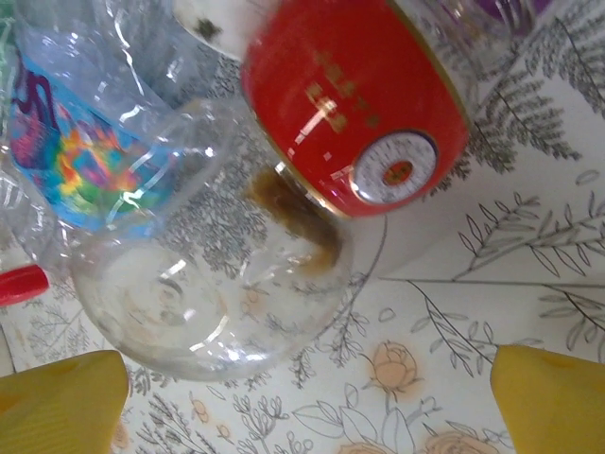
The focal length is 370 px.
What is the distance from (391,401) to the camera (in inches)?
5.33

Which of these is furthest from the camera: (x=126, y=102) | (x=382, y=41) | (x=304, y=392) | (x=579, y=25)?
(x=304, y=392)

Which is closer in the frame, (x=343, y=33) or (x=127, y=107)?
(x=343, y=33)

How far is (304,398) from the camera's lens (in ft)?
0.525

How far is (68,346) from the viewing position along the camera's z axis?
296 millimetres

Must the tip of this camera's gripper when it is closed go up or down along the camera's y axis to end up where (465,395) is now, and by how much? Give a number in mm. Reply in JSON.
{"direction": "down", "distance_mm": 20}

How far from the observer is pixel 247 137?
0.487 ft

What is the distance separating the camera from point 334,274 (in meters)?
0.138

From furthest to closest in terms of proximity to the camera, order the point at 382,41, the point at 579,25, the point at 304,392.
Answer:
the point at 304,392, the point at 579,25, the point at 382,41

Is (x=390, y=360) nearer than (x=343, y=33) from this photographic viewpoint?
No

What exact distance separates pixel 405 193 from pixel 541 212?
0.046 meters

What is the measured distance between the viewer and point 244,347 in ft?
0.577

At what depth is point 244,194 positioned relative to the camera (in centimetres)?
15.6

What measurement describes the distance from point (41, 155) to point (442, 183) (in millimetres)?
148

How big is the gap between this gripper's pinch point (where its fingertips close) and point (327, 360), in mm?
59

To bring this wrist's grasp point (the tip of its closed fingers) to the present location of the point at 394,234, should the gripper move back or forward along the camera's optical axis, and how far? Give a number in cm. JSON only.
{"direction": "forward", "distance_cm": 2.8}

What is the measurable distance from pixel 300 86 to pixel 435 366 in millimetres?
101

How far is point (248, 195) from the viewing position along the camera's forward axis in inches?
6.07

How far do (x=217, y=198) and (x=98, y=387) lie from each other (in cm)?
9.6

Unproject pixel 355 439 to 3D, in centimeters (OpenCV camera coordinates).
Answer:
(2.1, 8.6, 14.9)

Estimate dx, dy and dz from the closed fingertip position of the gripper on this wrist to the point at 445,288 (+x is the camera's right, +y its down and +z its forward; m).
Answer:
(0.043, -0.016, 0.023)

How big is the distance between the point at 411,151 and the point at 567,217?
0.054 m

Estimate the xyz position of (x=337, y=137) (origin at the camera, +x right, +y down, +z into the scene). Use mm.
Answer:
(6, -17, 69)

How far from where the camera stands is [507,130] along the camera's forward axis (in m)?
0.098

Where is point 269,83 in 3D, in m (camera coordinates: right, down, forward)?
(-0.007, -0.029, 0.074)

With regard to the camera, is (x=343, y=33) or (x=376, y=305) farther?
(x=376, y=305)

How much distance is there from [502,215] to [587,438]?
0.056 meters
